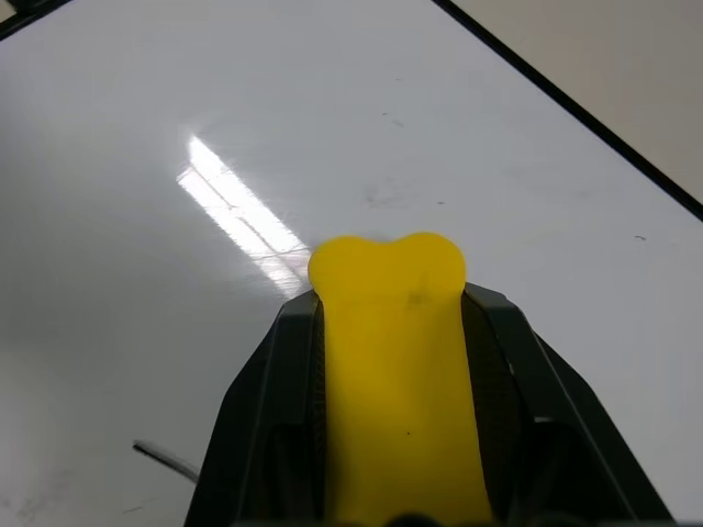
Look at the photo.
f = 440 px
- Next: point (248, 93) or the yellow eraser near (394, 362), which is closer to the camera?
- The yellow eraser near (394, 362)
